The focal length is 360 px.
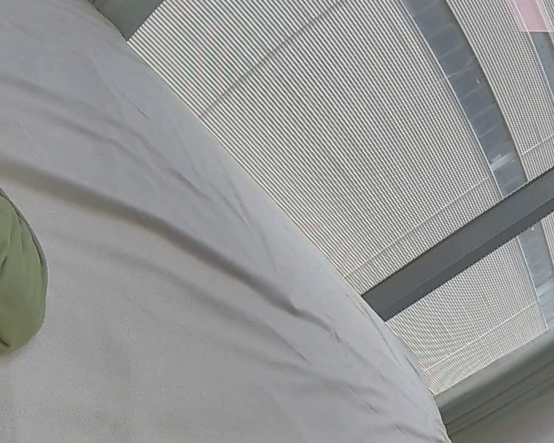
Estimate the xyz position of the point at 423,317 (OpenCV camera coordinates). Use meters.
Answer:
(0.648, 0.406, 1.452)

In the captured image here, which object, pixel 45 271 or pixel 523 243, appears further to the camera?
pixel 523 243

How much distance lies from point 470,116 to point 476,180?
262 mm

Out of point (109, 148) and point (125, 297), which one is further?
point (109, 148)

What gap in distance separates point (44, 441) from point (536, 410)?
2206mm

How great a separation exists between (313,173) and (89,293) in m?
1.055

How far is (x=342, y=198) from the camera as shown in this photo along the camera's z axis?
4.413 feet

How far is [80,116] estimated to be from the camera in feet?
1.706

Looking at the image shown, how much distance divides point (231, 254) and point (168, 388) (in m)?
0.326

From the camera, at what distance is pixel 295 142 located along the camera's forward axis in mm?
1256

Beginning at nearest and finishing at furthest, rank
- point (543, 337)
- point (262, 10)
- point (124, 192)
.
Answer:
point (124, 192) < point (262, 10) < point (543, 337)

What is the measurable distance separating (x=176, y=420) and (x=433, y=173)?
129.4 cm

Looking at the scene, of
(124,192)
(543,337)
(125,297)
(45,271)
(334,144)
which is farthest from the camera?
(543,337)

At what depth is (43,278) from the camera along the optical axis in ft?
0.848

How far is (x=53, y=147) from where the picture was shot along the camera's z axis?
1.359ft

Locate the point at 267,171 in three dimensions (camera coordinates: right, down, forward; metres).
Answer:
(-0.034, -0.176, 1.289)

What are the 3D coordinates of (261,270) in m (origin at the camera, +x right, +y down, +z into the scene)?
(-0.031, 0.092, 0.685)

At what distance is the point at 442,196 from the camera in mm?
1356

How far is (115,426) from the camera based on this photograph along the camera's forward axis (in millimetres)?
238

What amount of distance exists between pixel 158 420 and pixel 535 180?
1.640 m

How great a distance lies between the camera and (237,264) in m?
0.609

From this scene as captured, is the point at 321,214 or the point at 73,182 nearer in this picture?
the point at 73,182

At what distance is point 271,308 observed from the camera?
0.608 m
